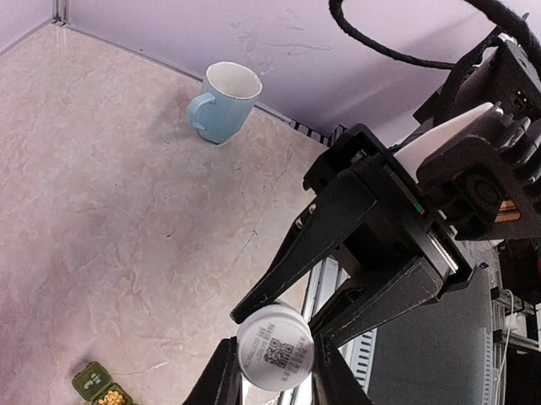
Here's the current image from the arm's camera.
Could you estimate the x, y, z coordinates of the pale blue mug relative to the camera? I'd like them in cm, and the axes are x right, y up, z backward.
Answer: (-7.3, 12.6, -39.5)
